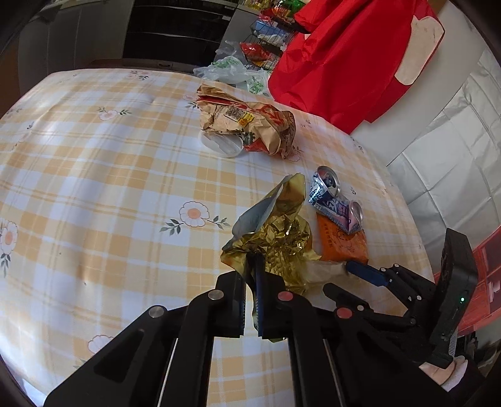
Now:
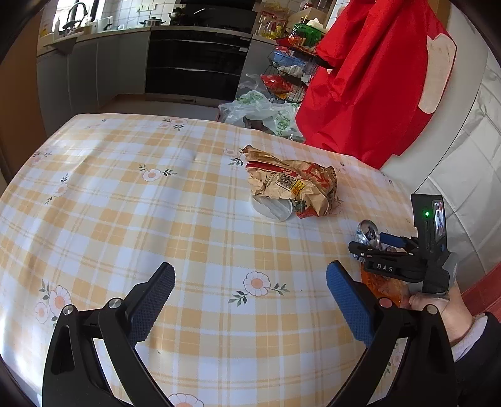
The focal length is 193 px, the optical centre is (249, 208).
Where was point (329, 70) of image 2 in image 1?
[306, 36]
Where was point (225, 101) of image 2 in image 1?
[201, 66]
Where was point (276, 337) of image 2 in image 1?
[211, 276]
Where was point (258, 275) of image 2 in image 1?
[196, 206]
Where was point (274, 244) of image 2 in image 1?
[219, 177]
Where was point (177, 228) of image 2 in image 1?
[122, 158]
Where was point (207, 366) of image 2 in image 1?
[131, 303]
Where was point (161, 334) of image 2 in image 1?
[88, 263]
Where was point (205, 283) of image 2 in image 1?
[139, 209]
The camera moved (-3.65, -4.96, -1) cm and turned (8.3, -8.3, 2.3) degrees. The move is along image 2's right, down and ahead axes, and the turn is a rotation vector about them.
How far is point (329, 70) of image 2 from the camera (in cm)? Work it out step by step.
Match in image 1: (306, 36)
Lens distortion: too large to triangulate
Estimated depth ≈ 44.4 cm
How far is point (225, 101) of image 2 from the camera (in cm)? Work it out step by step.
Match in image 1: (201, 66)
Lens distortion: too large to triangulate
Estimated depth ≈ 163.5 cm
